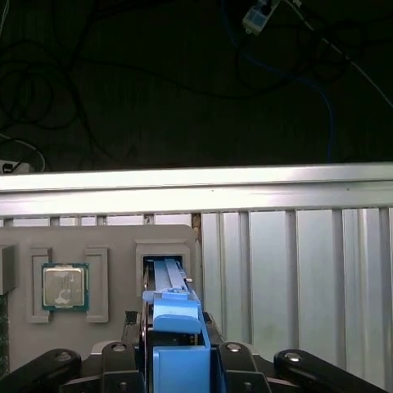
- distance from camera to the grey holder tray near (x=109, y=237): 27 centimeters
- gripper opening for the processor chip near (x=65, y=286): 4 centimeters
